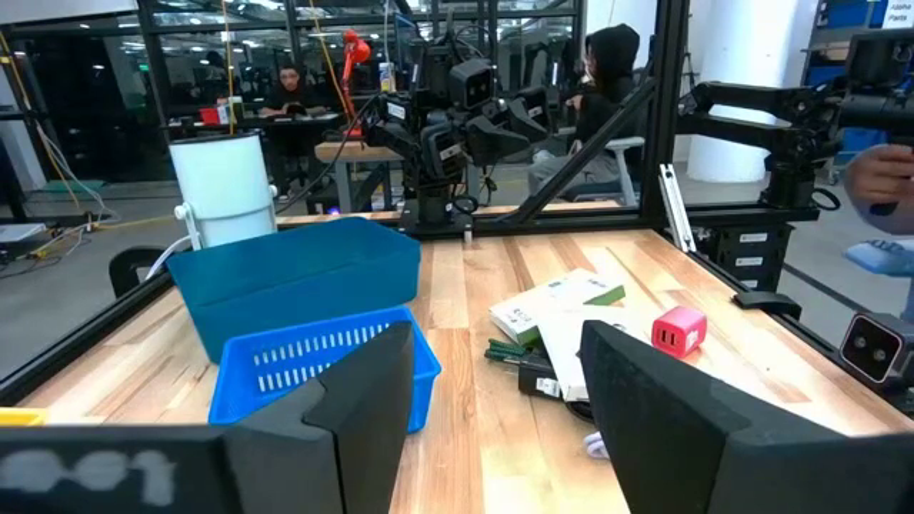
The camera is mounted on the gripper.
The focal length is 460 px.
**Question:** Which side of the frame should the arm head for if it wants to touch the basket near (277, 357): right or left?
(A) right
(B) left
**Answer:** B

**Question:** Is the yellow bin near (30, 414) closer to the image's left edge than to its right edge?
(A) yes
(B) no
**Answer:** A

